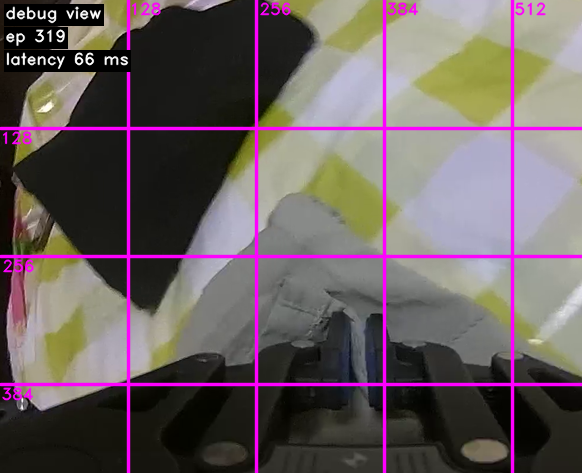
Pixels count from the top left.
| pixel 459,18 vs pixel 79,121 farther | pixel 79,121 |
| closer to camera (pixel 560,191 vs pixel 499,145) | pixel 560,191 |
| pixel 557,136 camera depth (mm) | 161 |
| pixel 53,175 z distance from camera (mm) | 308 |
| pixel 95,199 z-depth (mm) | 283 |
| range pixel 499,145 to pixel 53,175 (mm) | 305 |
